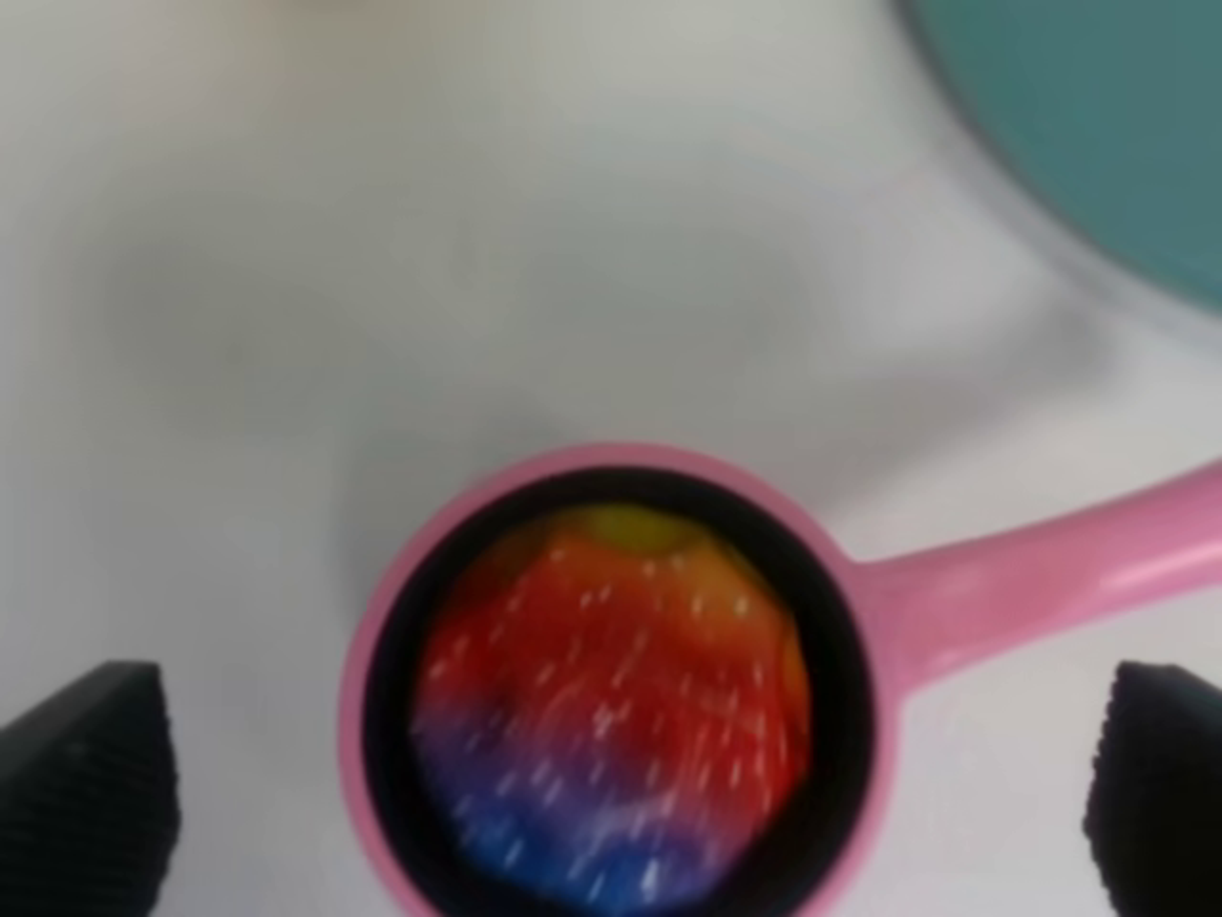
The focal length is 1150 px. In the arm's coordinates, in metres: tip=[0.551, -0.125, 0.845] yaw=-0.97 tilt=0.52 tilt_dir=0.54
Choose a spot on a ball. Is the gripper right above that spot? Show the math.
Ball: at (611, 709)
Going straight down, the gripper lands at: (628, 720)
Error right in the image ≈ -0.002 m
Error up in the image ≈ 0.002 m
Image right, in the arm's axes = (cos(yaw), sin(yaw)) = (cos(-0.97), sin(-0.97)) = (0.565, -0.825)
Image up, in the arm's axes = (-sin(yaw), cos(yaw)) = (0.825, 0.565)
Move = error right · image right + error up · image up = -0.002 · (0.565, -0.825) + 0.002 · (0.825, 0.565) = (0.001, 0.003) m
Goal = tip + move = (0.551, -0.125) + (0.001, 0.003) = (0.552, -0.122) m
Distance to move = √(0.001² + 0.003²) = 0.003 m
Lined up (within 0.02 m)? 0.003 < 0.02, so yes
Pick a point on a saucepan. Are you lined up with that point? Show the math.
Saucepan: at (1032, 595)
Going straight down, the gripper lands at: (628, 720)
Error right in the image ≈ 0.059 m
Error up in the image ≈ 0.018 m
Image right, in the arm's axes = (cos(yaw), sin(yaw)) = (cos(-0.97), sin(-0.97)) = (0.565, -0.825)
Image up, in the arm's axes = (-sin(yaw), cos(yaw)) = (0.825, 0.565)
Move = error right · image right + error up · image up = 0.059 · (0.565, -0.825) + 0.018 · (0.825, 0.565) = (0.048, -0.039) m
Goal = tip + move = (0.551, -0.125) + (0.048, -0.039) = (0.599, -0.164) m
Distance to move = √(0.048² + (-0.039)²) = 0.062 m
Lined up (within 0.02 m)? 0.062 ≥ 0.02, so no
